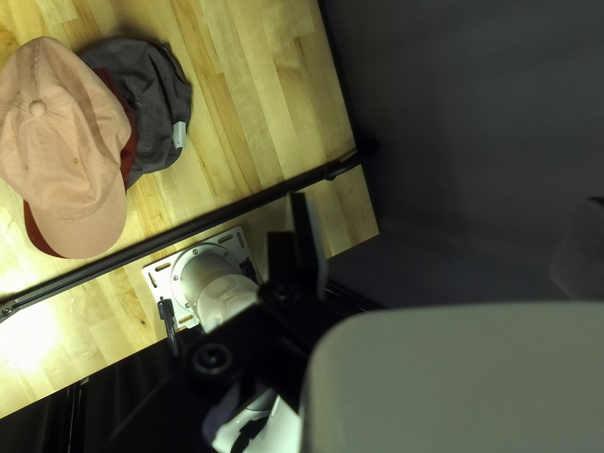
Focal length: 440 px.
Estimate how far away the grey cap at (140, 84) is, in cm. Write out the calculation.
Actual span ≈ 18.6 cm
Edges: (122, 36), (170, 165)
Apparent span = √((170 − 122)² + (165 − 36)²) = 138 px
Distance = focal length × actual span / apparent span = 440 × 18.6 / 138 = 59.3 cm
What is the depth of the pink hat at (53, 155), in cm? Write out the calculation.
Actual span ≈ 16.7 cm
Edges: (11, 186), (122, 106)
Apparent span = √((122 − 11)² + (186 − 106)²) = 137 px
Distance = focal length × actual span / apparent span = 440 × 16.7 / 137 = 53.6 cm
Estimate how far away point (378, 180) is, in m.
0.802
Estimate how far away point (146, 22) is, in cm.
66.0
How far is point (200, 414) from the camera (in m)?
0.085
